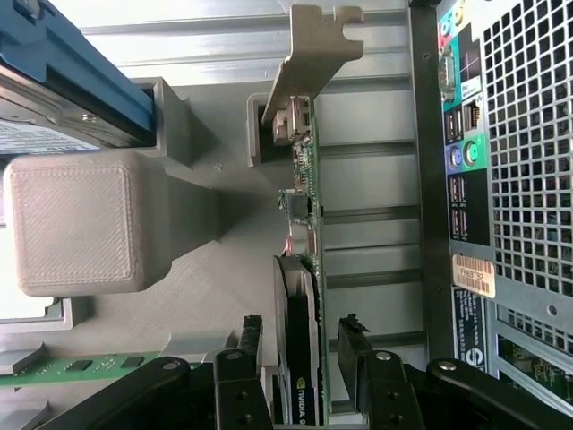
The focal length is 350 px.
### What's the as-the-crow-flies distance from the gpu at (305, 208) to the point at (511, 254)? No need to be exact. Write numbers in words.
nine centimetres

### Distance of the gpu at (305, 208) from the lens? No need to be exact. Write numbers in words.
fourteen centimetres

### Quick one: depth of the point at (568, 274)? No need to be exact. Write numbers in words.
twelve centimetres

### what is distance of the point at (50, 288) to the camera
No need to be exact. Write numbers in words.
seven centimetres

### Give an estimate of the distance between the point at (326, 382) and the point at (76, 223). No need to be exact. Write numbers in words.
eleven centimetres

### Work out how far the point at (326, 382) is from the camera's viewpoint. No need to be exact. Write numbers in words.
fourteen centimetres

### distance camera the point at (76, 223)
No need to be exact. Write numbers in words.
seven centimetres

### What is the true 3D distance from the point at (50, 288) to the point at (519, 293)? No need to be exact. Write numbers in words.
sixteen centimetres

